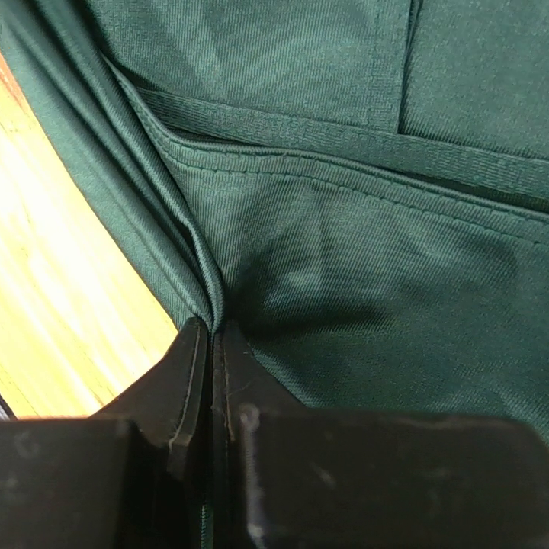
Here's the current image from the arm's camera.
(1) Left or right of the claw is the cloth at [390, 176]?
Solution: right
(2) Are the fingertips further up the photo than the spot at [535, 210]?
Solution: no
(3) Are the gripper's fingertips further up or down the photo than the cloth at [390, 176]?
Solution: down
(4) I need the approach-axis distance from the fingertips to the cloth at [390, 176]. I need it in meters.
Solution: 0.010 m
